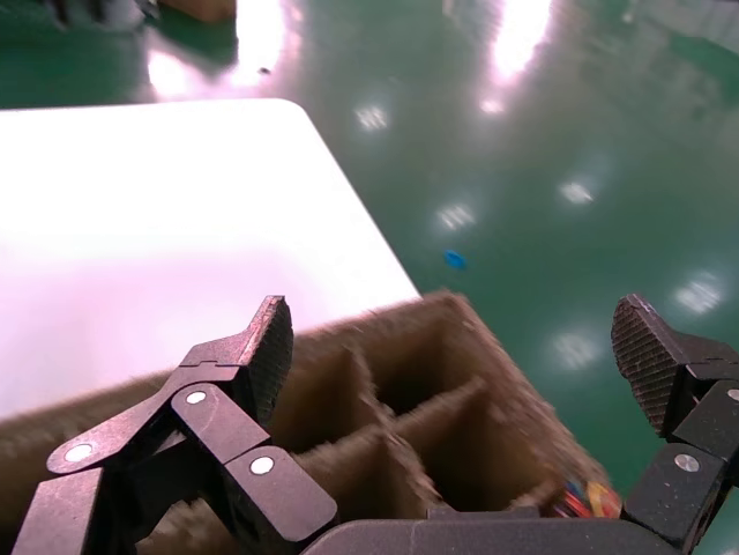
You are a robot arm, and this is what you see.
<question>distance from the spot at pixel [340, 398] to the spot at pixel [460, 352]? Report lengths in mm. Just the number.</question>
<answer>107</answer>
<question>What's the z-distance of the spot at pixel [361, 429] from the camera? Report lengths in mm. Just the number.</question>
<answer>387</answer>
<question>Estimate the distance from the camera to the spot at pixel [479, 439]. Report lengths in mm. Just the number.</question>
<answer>411</answer>
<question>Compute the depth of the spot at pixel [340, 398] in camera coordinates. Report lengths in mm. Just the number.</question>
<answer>415</answer>
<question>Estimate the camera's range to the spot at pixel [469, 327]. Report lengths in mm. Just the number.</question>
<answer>410</answer>
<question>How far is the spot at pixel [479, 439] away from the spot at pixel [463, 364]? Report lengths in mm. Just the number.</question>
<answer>63</answer>
